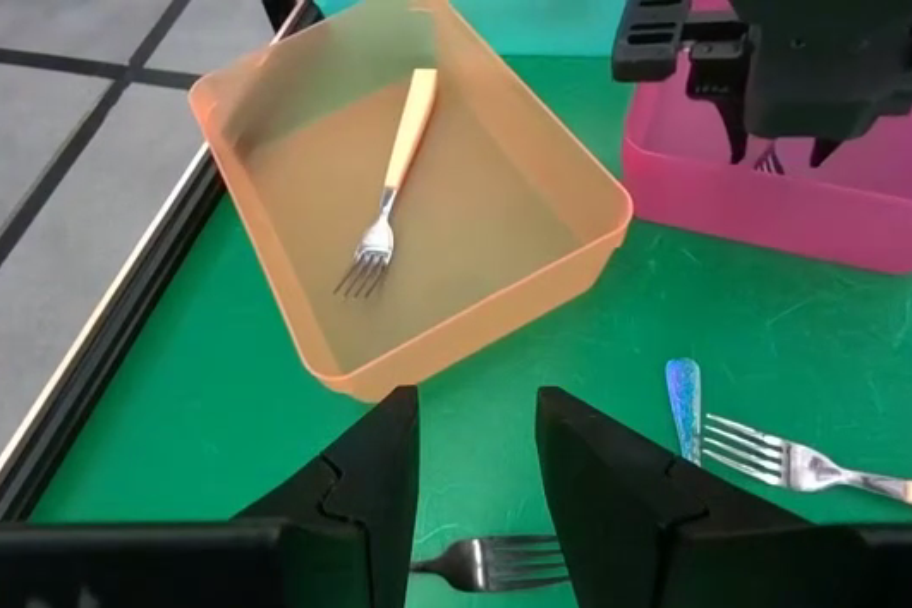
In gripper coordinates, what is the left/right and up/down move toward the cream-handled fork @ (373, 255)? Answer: 4.6 cm to the left, 3.3 cm down.
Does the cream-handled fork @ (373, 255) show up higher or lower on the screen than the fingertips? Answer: Higher.
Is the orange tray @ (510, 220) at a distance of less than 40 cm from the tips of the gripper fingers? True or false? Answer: True.
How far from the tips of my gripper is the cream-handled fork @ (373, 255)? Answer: 26.9 cm.
